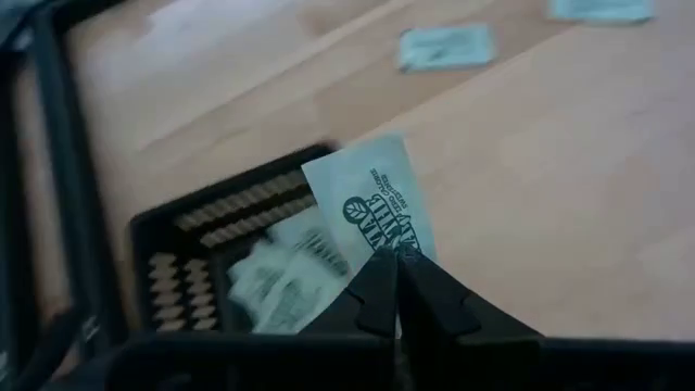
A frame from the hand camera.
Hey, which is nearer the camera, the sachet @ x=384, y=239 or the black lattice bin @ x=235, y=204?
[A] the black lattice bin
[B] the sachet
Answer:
B
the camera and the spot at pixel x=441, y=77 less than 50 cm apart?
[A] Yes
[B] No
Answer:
A
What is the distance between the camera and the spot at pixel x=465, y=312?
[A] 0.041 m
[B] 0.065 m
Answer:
B
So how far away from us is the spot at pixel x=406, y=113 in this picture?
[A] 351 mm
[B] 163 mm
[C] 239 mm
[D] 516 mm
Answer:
C
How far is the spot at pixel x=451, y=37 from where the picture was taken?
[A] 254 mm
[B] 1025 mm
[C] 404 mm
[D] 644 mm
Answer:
A
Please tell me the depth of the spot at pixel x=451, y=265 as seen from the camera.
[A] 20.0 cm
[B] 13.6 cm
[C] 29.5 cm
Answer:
A
